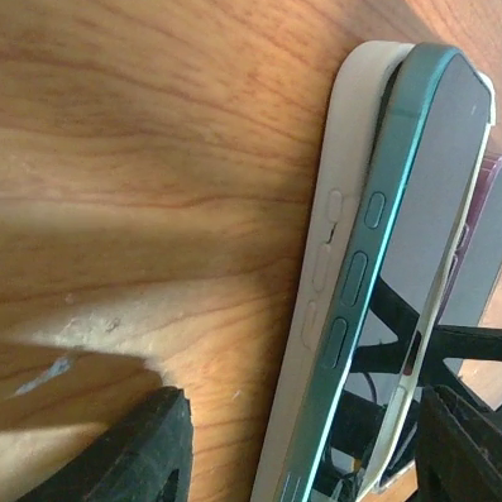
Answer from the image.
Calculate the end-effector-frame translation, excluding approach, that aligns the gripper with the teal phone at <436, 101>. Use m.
right by 0.026 and up by 0.055
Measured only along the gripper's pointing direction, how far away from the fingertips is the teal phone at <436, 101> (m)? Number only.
0.028
